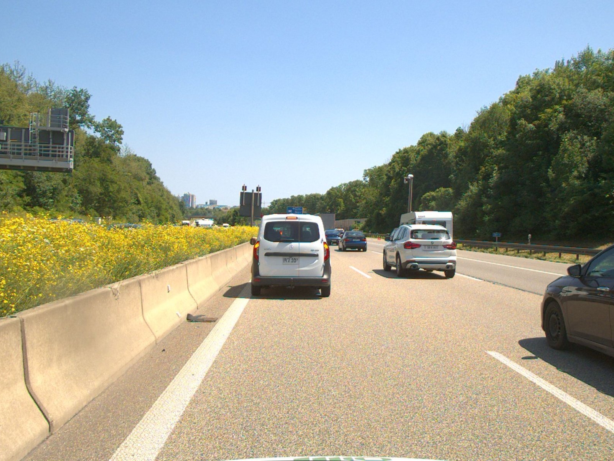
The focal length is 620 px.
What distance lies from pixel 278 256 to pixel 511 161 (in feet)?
160

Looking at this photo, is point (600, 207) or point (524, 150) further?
point (524, 150)

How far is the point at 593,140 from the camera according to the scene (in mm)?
50722

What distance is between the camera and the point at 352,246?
4218 cm

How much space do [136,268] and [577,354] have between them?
581 centimetres

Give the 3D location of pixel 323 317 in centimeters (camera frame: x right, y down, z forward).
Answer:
(28, 142, 1064)

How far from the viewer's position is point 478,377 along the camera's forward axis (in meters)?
6.49

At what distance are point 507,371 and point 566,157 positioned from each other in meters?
46.6

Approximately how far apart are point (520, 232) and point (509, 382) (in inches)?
2138

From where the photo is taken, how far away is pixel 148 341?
7479 millimetres

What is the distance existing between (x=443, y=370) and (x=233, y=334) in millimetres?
3279

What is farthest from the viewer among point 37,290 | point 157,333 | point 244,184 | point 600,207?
point 244,184

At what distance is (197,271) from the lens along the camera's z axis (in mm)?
12513

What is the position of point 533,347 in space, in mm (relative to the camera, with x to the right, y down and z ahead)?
(3015, 1478, 8249)

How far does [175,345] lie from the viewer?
7913 mm

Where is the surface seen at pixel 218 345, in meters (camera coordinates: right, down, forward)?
(-1.14, 1.42, 8.03)

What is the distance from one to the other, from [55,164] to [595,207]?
4256 cm

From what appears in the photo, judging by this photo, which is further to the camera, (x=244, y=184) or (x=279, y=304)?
(x=244, y=184)

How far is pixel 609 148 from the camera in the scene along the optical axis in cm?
4476

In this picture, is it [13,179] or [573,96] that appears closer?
[573,96]

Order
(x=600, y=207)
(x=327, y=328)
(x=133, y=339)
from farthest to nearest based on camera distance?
(x=600, y=207) > (x=327, y=328) > (x=133, y=339)

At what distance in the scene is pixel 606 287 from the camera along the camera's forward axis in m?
7.01

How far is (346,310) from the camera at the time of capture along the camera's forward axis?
1152cm
